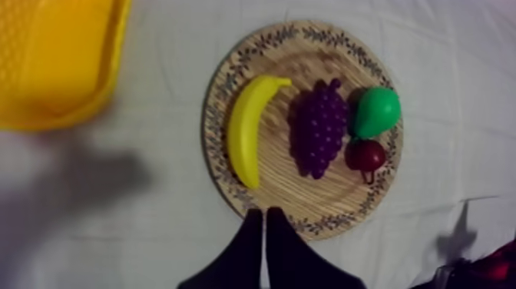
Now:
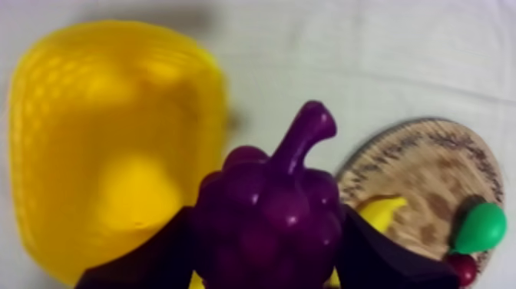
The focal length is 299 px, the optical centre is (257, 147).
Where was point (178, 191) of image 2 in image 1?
[95, 75]
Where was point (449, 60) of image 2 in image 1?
out of view
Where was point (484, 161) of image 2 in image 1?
[365, 57]
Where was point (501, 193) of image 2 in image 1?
[390, 87]
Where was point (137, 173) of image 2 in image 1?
[64, 64]
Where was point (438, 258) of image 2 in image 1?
[343, 148]
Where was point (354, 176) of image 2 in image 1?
[240, 56]
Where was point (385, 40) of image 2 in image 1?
out of view
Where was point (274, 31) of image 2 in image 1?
out of view
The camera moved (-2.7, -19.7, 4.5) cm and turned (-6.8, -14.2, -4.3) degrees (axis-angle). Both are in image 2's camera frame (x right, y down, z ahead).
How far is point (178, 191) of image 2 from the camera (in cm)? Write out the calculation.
Same point in image 1: (95, 75)
Lens distortion: too large to triangulate
Depth by eye ≈ 32.0 cm
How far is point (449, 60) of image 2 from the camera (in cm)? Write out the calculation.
Same point in image 1: out of view, so can't triangulate
Depth by eye ≈ 31.5 cm
